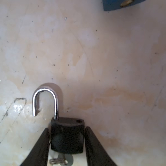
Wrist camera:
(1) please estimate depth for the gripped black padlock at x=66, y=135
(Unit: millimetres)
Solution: 83 mm
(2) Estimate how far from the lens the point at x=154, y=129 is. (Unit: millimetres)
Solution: 113 mm
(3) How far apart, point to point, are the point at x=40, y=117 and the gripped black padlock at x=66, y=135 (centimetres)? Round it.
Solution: 3 cm
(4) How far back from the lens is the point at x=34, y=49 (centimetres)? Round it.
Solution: 8 cm
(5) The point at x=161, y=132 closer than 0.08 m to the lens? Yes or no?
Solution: No
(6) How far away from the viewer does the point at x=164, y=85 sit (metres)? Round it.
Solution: 0.11 m
